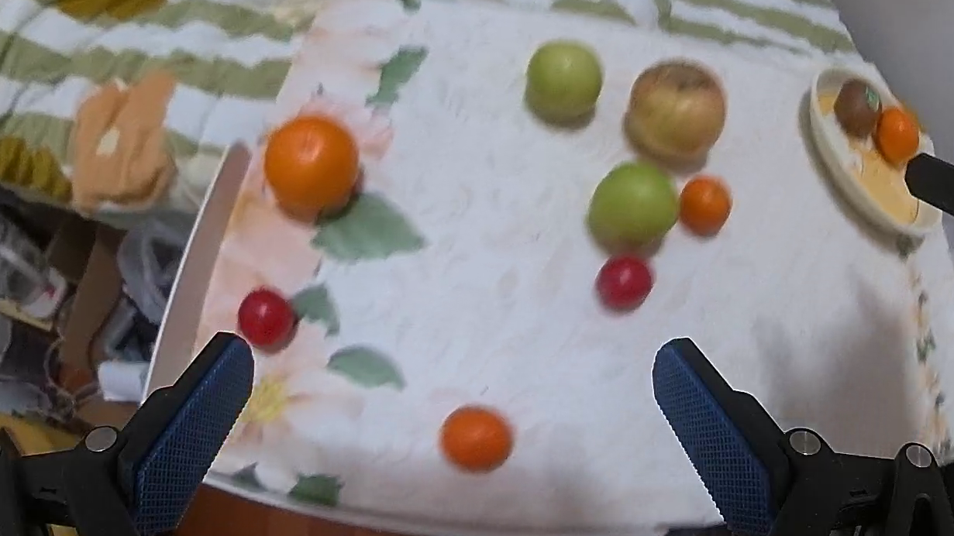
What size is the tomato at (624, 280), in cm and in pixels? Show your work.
Actual size ≈ 3.1 cm
Opposite edges: (624, 255), (624, 310)
Size in pixels = 310 - 255 = 55 px
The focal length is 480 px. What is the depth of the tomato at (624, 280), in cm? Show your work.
Distance = focal length · actual size / size in pixels = 480 · 3.1 / 55 = 27.1 cm
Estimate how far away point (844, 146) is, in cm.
34.4
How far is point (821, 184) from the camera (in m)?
0.326
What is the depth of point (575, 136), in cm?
33.3
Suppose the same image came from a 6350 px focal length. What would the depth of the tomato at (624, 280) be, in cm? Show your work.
Distance = focal length · actual size / size in pixels = 6350 · 3.1 / 55 = 357.9 cm
